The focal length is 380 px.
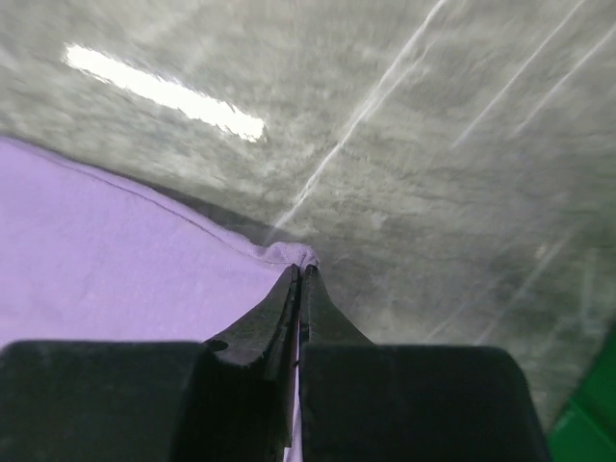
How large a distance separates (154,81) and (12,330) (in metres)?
0.16

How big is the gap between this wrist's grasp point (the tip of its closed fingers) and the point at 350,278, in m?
0.04

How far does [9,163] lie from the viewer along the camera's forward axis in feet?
0.59

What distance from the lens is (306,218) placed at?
181mm

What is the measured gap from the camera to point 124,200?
18.2cm

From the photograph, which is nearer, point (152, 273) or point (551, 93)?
point (551, 93)

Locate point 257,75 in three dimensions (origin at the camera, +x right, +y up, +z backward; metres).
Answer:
(-0.026, 0.068, -0.168)

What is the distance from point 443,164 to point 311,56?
0.08 metres

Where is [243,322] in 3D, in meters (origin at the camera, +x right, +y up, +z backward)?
(-0.017, -0.022, -0.091)

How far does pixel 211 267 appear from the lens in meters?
0.19

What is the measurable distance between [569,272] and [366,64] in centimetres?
13.6

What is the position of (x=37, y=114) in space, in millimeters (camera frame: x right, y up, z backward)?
(-133, 55, -178)

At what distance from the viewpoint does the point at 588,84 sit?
0.525ft

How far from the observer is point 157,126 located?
176 mm

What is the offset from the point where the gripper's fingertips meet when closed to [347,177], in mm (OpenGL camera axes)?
(20, 42, -26)

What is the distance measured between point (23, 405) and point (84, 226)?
0.591ft

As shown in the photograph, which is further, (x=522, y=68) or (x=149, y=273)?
(x=149, y=273)

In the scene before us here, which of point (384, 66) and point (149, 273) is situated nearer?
point (384, 66)

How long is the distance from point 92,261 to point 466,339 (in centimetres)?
19.2

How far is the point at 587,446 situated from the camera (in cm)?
16.7

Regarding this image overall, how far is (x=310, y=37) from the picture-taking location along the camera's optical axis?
0.16m

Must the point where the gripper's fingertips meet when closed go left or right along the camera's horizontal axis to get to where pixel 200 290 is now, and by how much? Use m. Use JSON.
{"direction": "left", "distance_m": 0.052}

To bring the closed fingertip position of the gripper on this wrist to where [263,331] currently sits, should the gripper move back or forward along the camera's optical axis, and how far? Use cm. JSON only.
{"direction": "back", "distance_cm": 6.4}

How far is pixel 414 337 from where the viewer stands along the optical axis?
190 millimetres
